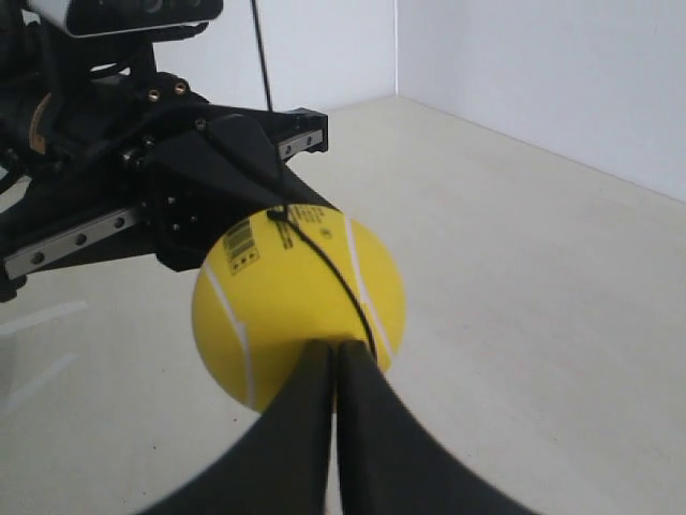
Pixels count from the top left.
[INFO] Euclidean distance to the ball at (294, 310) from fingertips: 2 centimetres.
